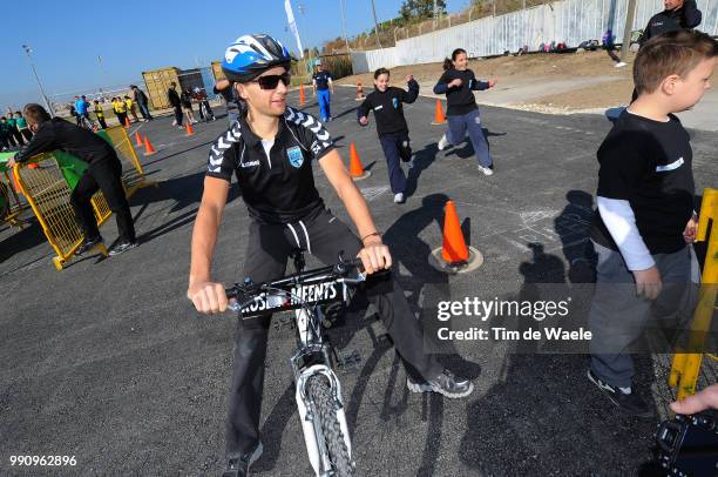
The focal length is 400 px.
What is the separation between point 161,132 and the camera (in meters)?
23.5

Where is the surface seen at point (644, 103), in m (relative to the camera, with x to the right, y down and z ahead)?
(1.60, -0.75, 2.27)

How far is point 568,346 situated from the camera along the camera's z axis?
345cm

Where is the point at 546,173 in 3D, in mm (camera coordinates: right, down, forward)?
(3425, -1192, 7398)

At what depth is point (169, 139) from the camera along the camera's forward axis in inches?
798

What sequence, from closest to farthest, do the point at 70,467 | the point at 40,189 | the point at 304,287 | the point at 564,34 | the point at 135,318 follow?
the point at 304,287
the point at 70,467
the point at 135,318
the point at 40,189
the point at 564,34

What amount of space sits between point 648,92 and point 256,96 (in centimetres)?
234

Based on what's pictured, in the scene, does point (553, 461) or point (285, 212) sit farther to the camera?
point (285, 212)

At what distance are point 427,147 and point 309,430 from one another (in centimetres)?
942

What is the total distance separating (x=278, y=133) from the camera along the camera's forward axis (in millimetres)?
2967

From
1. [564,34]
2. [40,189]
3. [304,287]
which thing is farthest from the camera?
[564,34]

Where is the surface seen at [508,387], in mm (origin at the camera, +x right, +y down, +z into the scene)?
(1156, 1147, 3125)

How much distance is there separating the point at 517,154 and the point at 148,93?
1513 inches

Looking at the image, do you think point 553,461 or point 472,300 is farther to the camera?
point 472,300

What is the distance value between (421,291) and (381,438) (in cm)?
193

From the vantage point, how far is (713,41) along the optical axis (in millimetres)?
2127

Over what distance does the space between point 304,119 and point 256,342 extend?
166 cm

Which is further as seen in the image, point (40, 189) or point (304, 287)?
point (40, 189)

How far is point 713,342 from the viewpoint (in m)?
2.72

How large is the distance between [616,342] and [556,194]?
14.1 feet

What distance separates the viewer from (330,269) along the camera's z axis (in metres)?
2.17

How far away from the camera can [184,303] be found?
5.17 meters

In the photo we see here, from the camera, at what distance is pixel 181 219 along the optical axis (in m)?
8.56
